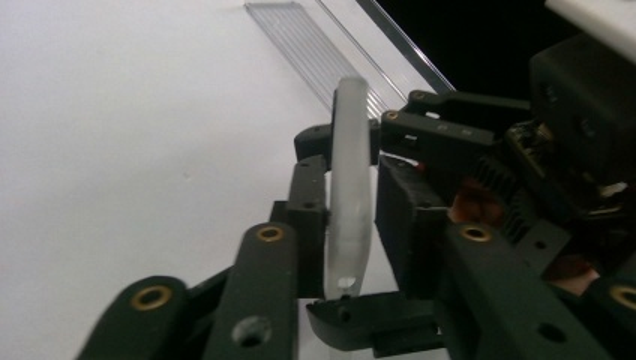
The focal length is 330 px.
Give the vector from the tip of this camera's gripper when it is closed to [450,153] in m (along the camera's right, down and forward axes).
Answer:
(0.048, -0.018, 0.030)

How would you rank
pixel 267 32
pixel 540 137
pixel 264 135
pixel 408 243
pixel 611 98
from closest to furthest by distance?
pixel 408 243 < pixel 611 98 < pixel 540 137 < pixel 264 135 < pixel 267 32

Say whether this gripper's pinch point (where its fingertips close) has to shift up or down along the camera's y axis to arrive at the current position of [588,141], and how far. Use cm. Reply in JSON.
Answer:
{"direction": "up", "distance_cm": 1.9}

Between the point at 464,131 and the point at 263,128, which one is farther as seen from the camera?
the point at 263,128

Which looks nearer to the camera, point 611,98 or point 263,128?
point 611,98

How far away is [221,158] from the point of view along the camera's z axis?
24.6 cm

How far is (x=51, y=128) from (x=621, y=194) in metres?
0.28

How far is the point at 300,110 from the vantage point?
0.32 metres

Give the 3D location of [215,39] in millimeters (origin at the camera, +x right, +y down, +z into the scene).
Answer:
(-97, -134, 310)

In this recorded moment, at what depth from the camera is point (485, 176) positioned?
0.14 metres

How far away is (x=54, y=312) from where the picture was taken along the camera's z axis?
156mm

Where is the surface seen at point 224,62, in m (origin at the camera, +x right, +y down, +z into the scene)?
(-0.085, -0.109, 0.300)

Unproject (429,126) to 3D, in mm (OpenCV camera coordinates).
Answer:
(51, -24, 145)

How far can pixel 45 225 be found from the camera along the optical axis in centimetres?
17.2

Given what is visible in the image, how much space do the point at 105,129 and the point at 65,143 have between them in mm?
24

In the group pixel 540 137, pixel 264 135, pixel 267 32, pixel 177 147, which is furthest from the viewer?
pixel 267 32

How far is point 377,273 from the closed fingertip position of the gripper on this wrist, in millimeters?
169

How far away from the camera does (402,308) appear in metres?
0.09

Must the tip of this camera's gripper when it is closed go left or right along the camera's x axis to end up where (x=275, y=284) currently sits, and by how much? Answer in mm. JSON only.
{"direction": "left", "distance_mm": 18}

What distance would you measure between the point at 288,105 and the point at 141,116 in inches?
5.09

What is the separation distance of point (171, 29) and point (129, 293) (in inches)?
11.67

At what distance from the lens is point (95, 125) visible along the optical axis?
0.21m

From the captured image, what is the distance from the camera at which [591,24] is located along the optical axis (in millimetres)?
103

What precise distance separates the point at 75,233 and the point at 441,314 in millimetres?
191

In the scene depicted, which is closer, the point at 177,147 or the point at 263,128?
the point at 177,147

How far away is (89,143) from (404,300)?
0.693ft

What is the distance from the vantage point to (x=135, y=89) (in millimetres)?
241
